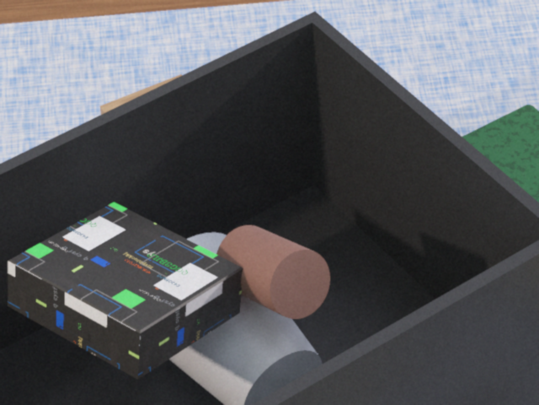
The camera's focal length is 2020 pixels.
Operator: How far is the box at (125,288) from where the picture was taken? Roughly is fine.
Robot: The estimated depth of the box at (125,288) from the camera is 92 cm.
Operator: Camera distance of the cylinder at (277,271)? Roughly is fine.
Robot: The cylinder at (277,271) has a depth from the camera of 93 cm.
Operator: i need the depth for the spot at pixel (92,394)
Roughly is fine.
Robot: Seen from the camera, the spot at pixel (92,394) lies at a depth of 102 cm.
Operator: is the spot at pixel (253,9) more distant from the lens than the spot at pixel (222,67)
Write 1 for yes and 0 for no.
Robot: 1
